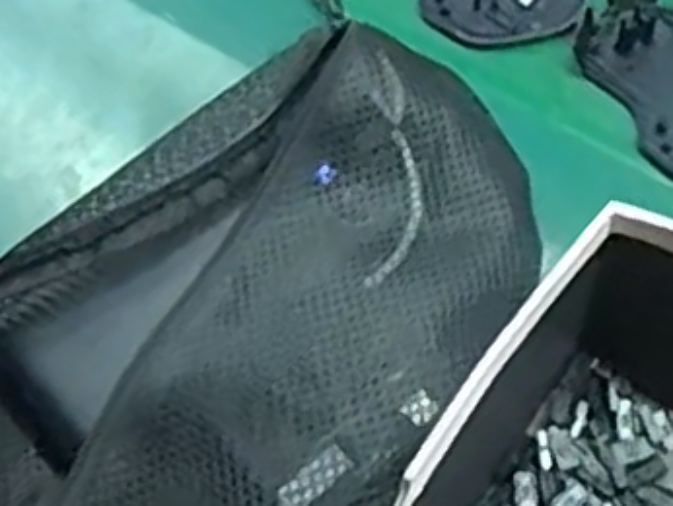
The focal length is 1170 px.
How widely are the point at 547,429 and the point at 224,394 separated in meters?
0.115

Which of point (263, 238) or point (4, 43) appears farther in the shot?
point (4, 43)

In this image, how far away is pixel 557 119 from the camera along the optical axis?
49.7cm

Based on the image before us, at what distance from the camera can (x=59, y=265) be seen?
0.426 m

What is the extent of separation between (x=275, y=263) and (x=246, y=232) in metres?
0.017

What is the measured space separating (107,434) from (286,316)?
2.85 inches

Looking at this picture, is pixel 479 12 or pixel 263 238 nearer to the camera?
pixel 263 238

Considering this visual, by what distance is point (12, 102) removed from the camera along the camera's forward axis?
1.738 feet

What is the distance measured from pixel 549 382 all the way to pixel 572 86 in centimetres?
14.9

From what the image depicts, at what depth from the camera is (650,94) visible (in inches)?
19.53

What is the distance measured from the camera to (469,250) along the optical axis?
427 millimetres

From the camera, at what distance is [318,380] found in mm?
406

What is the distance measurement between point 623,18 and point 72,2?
0.835 feet

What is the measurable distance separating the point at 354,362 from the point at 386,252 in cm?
4.6

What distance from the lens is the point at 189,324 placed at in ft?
1.357

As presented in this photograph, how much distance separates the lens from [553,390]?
42.3cm

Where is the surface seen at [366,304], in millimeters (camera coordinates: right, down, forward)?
(11, 18, 419)

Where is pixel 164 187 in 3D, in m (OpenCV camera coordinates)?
(-0.064, -0.025, 0.438)

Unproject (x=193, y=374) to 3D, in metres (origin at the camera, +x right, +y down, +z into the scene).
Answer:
(-0.049, 0.041, 0.404)

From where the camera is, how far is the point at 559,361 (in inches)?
16.68
